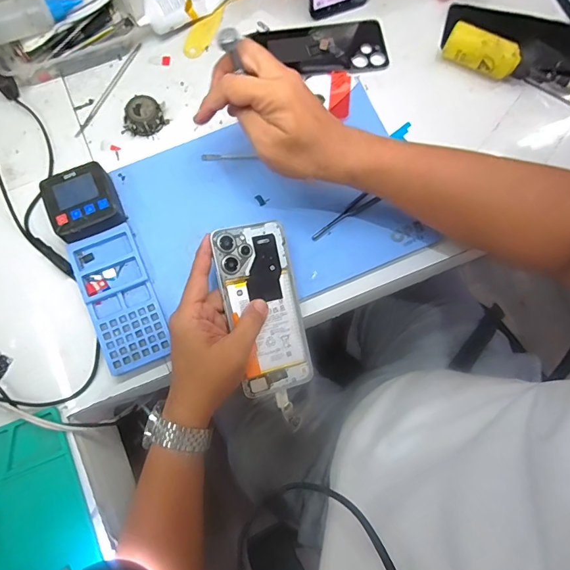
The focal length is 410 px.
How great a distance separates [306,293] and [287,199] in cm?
10.7

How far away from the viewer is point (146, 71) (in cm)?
50.0

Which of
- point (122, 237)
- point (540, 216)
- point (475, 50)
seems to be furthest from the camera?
point (475, 50)

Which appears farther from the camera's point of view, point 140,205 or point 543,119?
point 543,119

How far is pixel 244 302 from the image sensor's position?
1.301 ft

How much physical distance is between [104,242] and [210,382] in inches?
7.98

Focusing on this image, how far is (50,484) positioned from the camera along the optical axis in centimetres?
38.4

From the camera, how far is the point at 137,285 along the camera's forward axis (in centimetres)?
42.3

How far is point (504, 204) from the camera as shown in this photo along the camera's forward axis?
1.168 feet

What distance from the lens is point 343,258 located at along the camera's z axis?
0.449m

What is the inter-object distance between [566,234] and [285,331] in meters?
0.254

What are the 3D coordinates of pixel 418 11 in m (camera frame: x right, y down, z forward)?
(0.160, -0.331, 0.527)

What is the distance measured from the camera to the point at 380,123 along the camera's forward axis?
487 mm

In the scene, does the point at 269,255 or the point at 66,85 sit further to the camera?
the point at 66,85

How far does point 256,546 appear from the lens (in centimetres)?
52.5

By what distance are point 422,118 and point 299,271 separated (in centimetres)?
23.6

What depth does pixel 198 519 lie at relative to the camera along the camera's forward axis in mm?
368

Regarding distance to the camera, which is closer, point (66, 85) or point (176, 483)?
point (176, 483)

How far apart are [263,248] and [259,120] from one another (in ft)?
0.382

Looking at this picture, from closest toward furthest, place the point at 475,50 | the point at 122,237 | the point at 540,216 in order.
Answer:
the point at 540,216
the point at 122,237
the point at 475,50

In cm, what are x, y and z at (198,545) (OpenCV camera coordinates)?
(-8.0, 23.9, 35.7)

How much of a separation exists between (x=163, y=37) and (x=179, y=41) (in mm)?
20

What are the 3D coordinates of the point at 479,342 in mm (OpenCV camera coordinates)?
(278, 85, 600)
